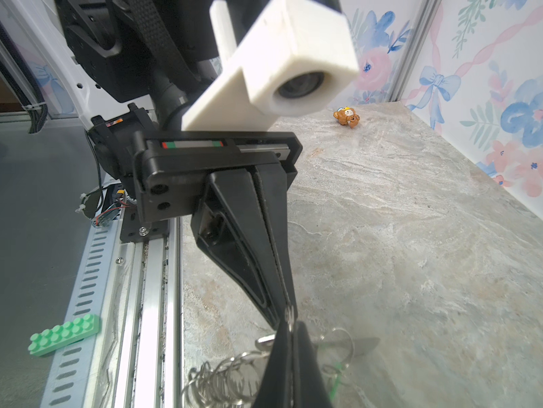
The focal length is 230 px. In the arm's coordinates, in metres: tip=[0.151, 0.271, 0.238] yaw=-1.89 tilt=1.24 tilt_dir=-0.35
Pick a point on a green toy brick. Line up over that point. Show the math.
Green toy brick: pixel (58, 336)
Going straight down, the gripper lands at: (274, 403)
Gap right in the image ≈ -0.253 m
Gap up in the image ≈ 0.049 m
Image right, in the arm's axes = (cos(yaw), sin(yaw)) = (cos(-1.89), sin(-1.89)) = (-0.314, -0.949)
Image up, in the arm's axes = (-sin(yaw), cos(yaw)) = (0.949, -0.314)
Move = gap right · image right + gap up · image up = -0.253 · (-0.314, -0.949) + 0.049 · (0.949, -0.314) = (0.126, 0.225) m
Target = tip + move = (0.151, 0.271) + (0.126, 0.225) = (0.277, 0.496) m
Distance to move = √(0.126² + 0.225²) = 0.258 m
Lined up before the move (within 0.02 m)? 0.258 ≥ 0.02, so no
